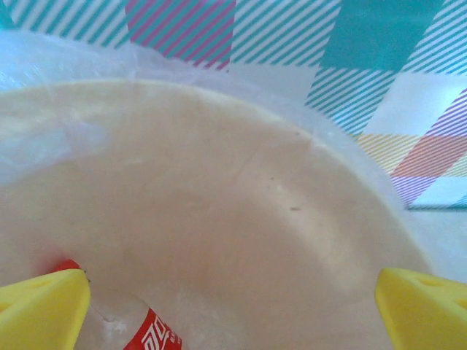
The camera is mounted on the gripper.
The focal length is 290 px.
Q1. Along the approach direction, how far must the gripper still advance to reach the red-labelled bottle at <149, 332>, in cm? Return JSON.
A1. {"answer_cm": 8.8}

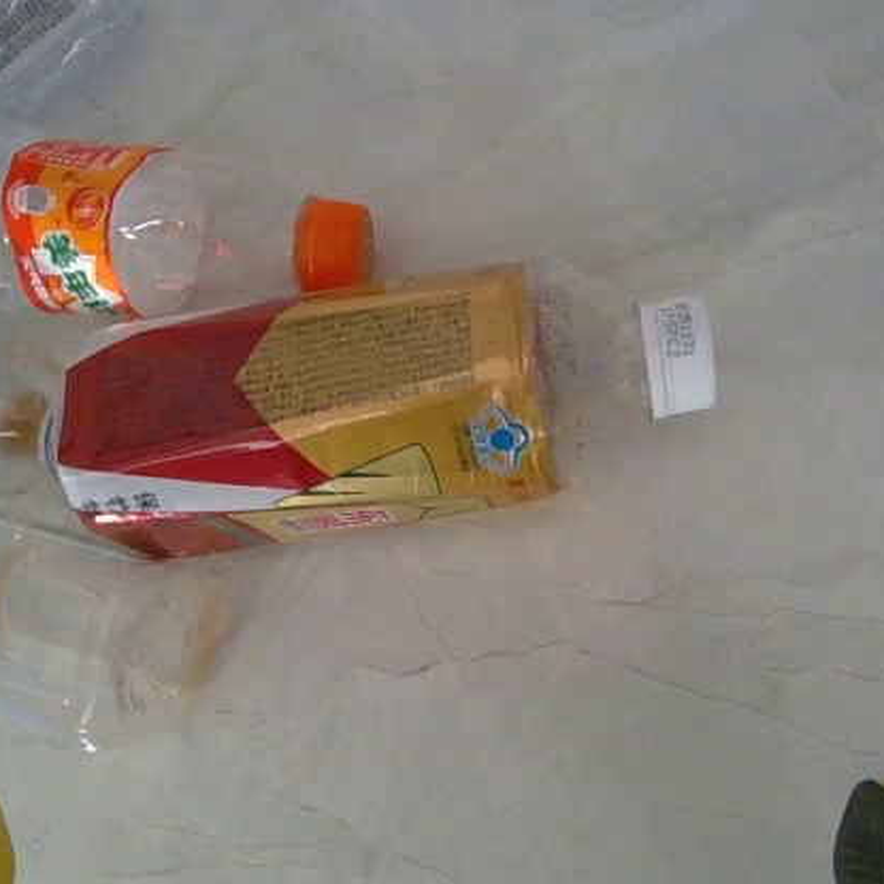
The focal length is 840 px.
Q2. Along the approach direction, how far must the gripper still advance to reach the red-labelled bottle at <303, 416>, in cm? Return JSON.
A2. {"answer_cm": 13.7}

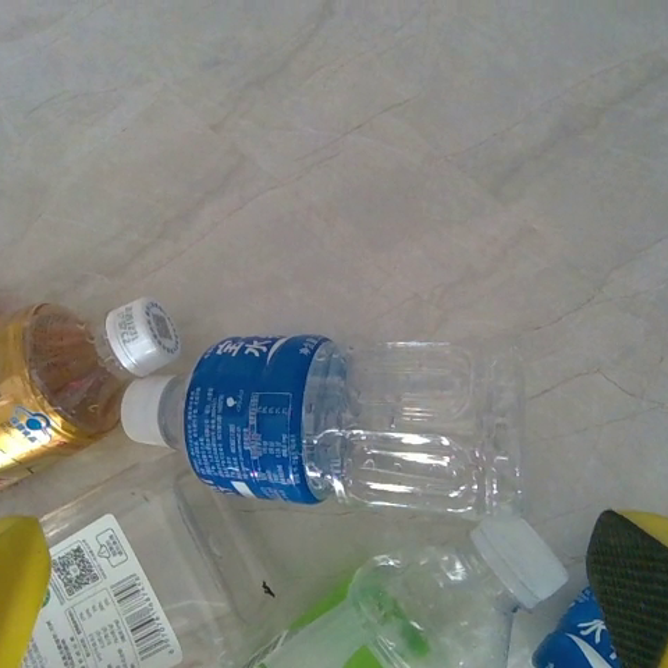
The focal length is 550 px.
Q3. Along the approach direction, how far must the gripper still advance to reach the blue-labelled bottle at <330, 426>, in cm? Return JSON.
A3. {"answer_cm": 8.5}

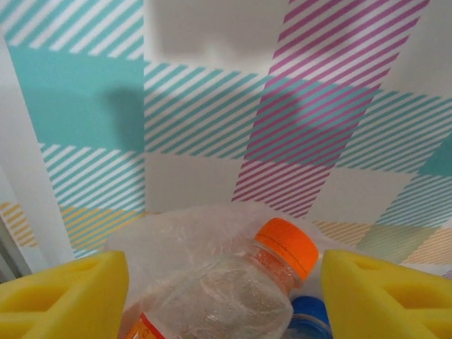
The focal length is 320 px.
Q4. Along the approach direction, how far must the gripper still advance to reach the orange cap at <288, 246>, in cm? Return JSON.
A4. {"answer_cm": 4.1}

